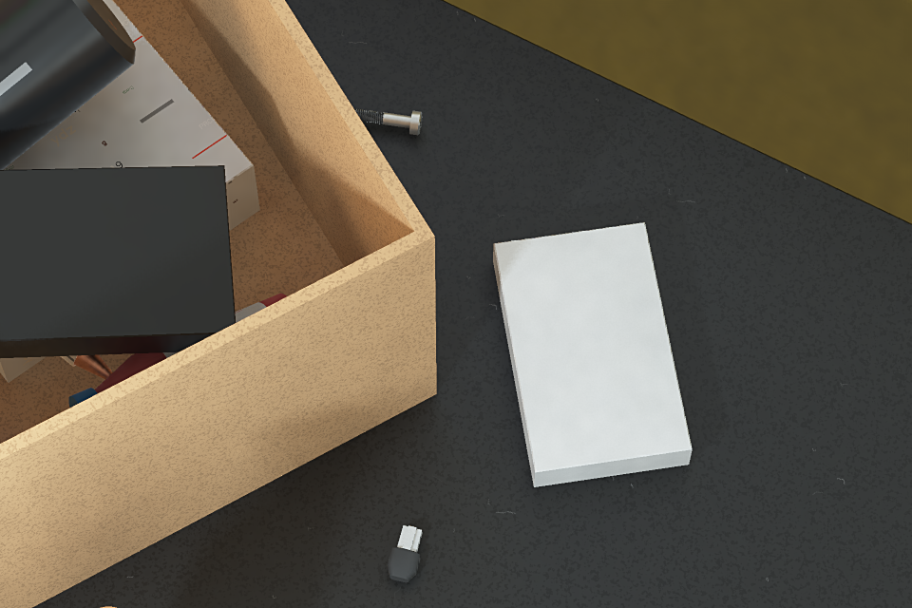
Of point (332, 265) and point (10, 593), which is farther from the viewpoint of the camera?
point (332, 265)

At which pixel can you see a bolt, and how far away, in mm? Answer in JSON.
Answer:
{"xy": [393, 120], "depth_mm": 1722}

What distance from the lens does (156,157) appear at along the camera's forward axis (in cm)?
164.9

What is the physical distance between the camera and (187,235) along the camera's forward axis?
5.086ft

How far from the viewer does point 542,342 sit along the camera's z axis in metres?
1.640

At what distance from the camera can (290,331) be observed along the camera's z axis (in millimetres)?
1458

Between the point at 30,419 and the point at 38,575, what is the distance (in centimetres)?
12.2

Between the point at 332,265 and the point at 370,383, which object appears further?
the point at 332,265

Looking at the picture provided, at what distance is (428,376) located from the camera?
63.90 inches

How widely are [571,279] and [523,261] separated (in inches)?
1.24

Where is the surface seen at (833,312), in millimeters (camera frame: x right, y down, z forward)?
(235, 5, 1678)

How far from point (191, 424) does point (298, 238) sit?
9.20 inches

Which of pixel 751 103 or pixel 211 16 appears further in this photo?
pixel 751 103

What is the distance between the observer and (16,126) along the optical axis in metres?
1.577

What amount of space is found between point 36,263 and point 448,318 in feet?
0.913

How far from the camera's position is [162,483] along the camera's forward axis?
60.72 inches

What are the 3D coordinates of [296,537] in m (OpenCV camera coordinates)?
(-0.095, 0.140, 1.615)

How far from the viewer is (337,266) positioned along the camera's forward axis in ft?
5.535
